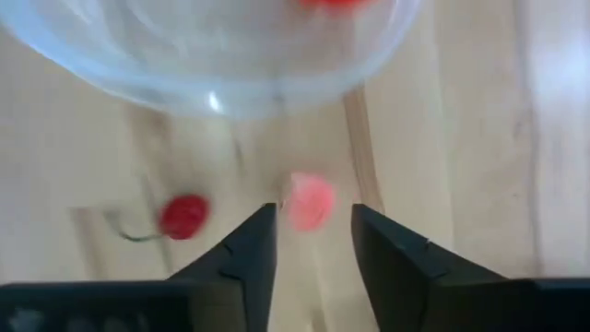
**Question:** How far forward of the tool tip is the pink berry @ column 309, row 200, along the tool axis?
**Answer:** Counting only the direction the gripper points, the pink berry @ column 309, row 200 is ahead of the jaw tips by 6.3 centimetres.

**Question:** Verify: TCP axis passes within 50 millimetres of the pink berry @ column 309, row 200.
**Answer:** yep

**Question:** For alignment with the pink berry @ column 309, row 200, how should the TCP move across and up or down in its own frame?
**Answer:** In the gripper's frame, pointing the fingers straight at the pink berry @ column 309, row 200 calls for a shift of 0.2 centimetres left and 2.5 centimetres down.

